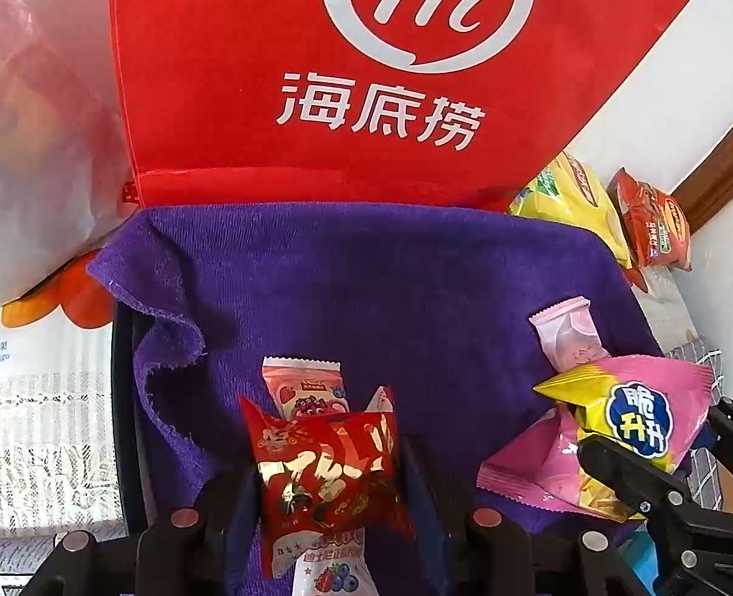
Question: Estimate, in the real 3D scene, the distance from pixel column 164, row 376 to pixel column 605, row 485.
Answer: The distance is about 184 mm.

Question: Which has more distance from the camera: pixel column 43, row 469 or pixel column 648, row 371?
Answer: I'd go with pixel column 648, row 371.

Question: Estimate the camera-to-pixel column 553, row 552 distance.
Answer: Approximately 63 mm.

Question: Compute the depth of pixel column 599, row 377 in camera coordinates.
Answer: It's roughly 144 mm from the lens.

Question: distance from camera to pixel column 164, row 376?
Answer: About 121 mm.

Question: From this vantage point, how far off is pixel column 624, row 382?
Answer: About 137 mm from the camera.

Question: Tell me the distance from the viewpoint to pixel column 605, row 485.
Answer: About 120 mm from the camera.

